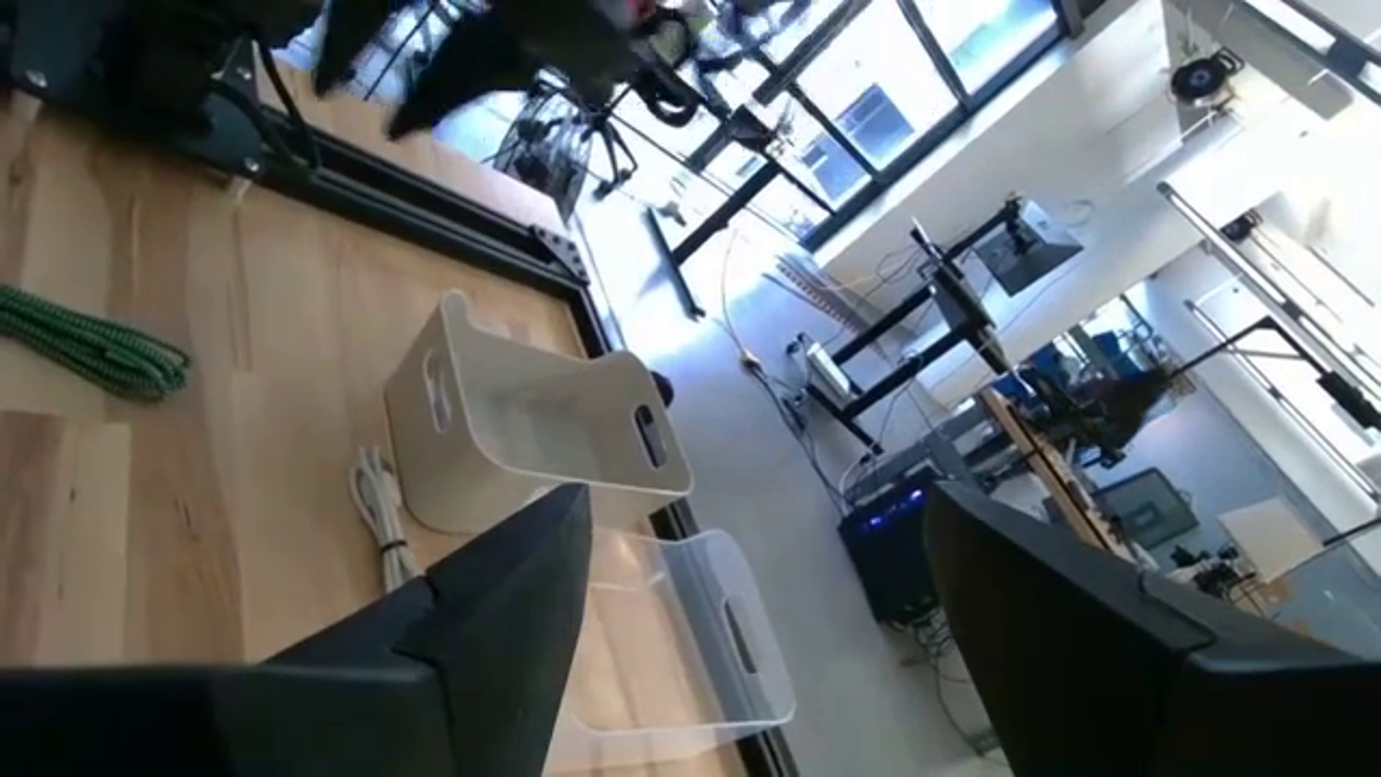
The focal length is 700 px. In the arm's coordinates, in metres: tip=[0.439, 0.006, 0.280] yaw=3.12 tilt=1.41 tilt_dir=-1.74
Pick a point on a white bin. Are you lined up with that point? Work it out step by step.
White bin: pixel (678, 689)
Spot straight below the gripper: below the image
Offset right in the image ≈ 0.226 m
Offset up in the image ≈ 0.220 m
Image right, in the arm's axes = (cos(yaw), sin(yaw)) = (cos(3.12), sin(3.12)) = (-1.000, 0.022)
Image up, in the arm's axes = (-sin(yaw), cos(yaw)) = (-0.022, -1.000)
Move = offset right · image right + offset up · image up = 0.226 · (-1.000, 0.022) + 0.220 · (-0.022, -1.000) = (-0.231, -0.215) m
New position = tip + move = (0.439, 0.006) + (-0.231, -0.215) = (0.208, -0.209) m
Distance to move = √((-0.231)² + (-0.215)²) = 0.316 m
Lined up (within 0.02 m)? 0.316 ≥ 0.02, so no
